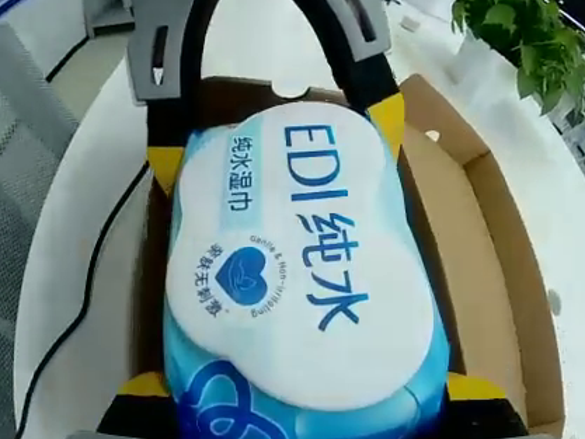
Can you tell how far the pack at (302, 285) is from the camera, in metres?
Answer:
It's 0.073 metres away.
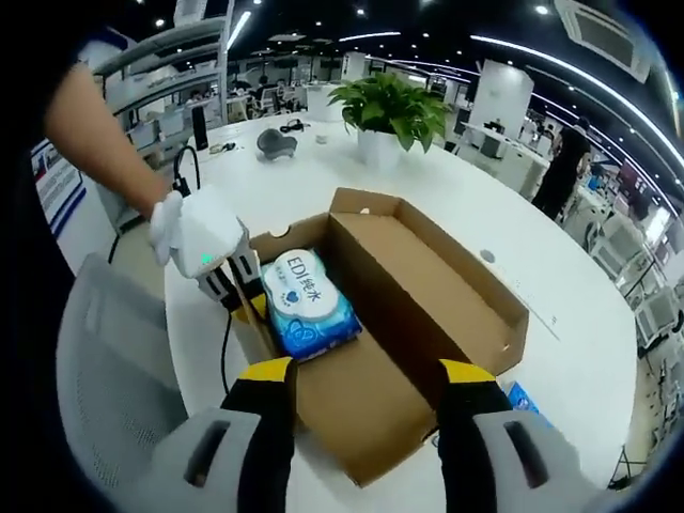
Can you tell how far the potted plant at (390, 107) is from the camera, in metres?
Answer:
It's 0.512 metres away.
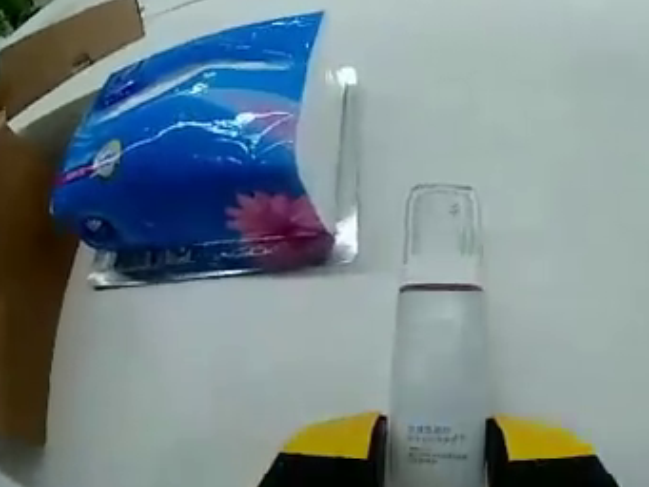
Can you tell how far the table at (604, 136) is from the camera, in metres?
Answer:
It's 0.157 metres away.
